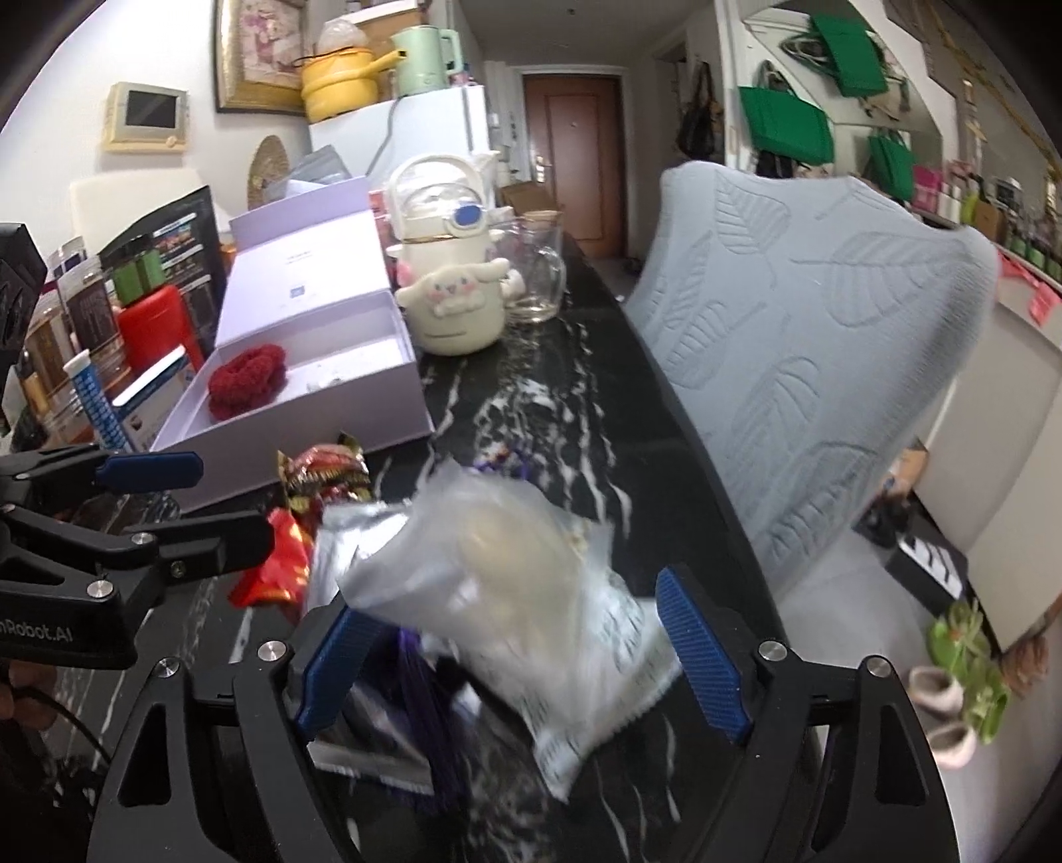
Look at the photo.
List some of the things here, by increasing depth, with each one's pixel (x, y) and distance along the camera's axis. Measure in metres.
- purple tassel: [427, 709], 0.122 m
- light blue chair: [804, 330], 0.251 m
- dark red scrunchie: [250, 381], 0.309 m
- clear glass mug: [531, 243], 0.375 m
- lavender gift box: [308, 277], 0.419 m
- clear plastic bag: [322, 166], 0.541 m

